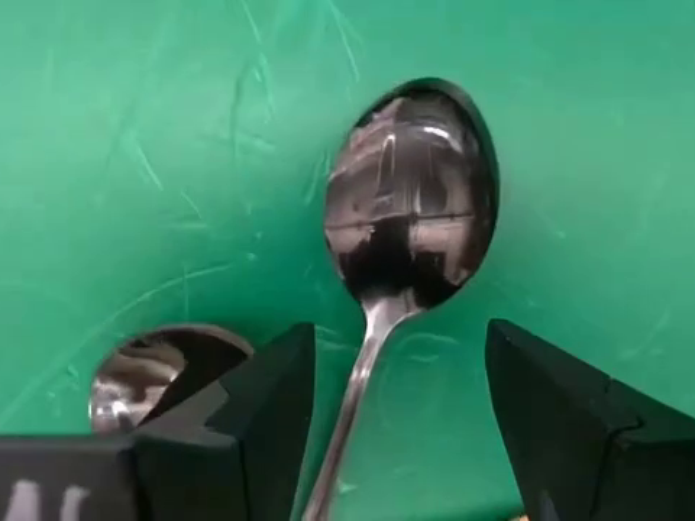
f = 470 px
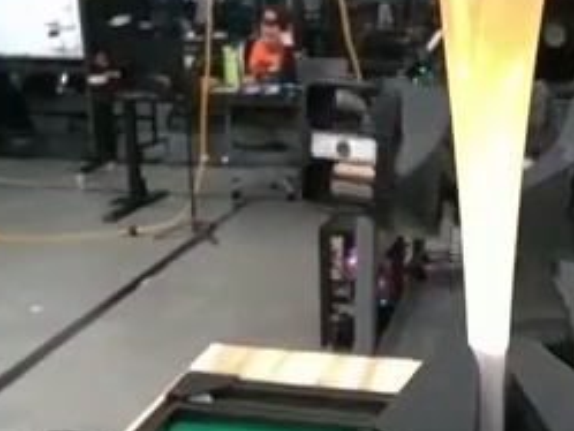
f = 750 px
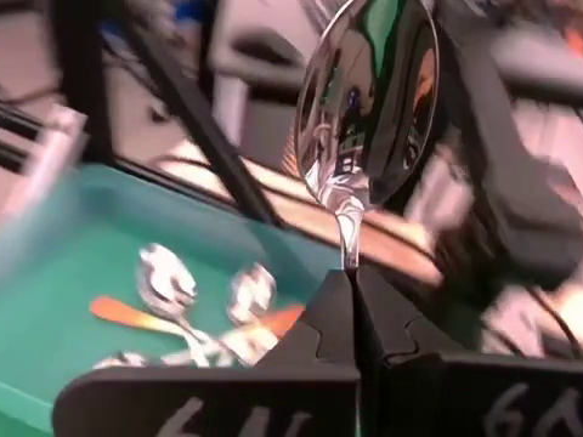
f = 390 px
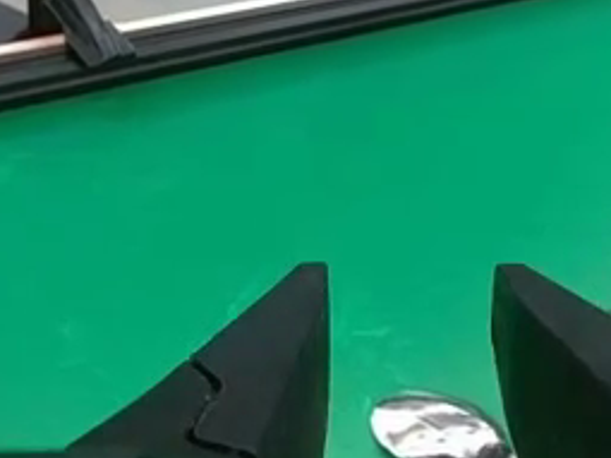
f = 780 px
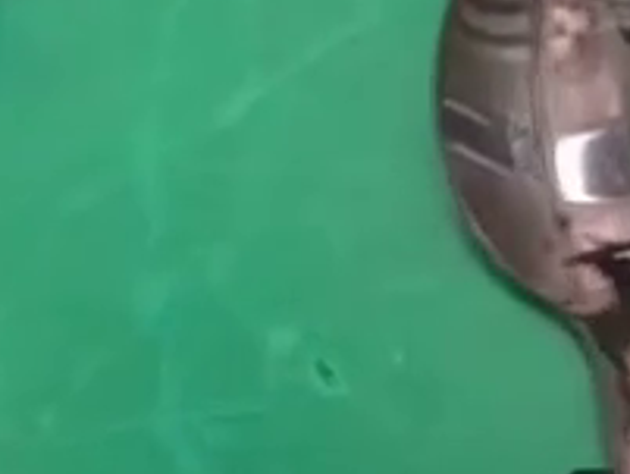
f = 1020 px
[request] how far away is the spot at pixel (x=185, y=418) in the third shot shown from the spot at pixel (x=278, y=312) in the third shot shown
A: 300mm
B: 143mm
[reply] A: 300mm
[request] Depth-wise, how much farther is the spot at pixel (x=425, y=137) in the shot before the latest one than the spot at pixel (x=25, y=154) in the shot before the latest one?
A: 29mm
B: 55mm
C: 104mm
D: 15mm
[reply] B: 55mm
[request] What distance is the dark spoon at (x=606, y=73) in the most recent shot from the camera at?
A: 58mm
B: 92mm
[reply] B: 92mm
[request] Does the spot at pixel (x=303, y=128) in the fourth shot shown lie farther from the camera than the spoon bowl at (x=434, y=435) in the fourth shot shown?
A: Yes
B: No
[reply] A: Yes
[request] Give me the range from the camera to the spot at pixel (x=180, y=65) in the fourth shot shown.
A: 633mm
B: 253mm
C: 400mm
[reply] C: 400mm
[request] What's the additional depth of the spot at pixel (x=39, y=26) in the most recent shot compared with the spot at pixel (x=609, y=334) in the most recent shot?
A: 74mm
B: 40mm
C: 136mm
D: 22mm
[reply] B: 40mm
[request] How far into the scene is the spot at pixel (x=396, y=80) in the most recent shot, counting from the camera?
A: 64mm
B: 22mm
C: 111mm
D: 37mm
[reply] C: 111mm
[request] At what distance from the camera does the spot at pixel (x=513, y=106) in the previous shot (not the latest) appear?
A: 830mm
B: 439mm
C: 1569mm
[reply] B: 439mm
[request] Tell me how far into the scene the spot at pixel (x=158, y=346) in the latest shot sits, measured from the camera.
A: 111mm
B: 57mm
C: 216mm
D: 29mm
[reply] A: 111mm
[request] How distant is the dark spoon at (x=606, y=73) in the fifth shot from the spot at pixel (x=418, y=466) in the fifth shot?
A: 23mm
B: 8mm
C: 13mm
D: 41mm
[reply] D: 41mm
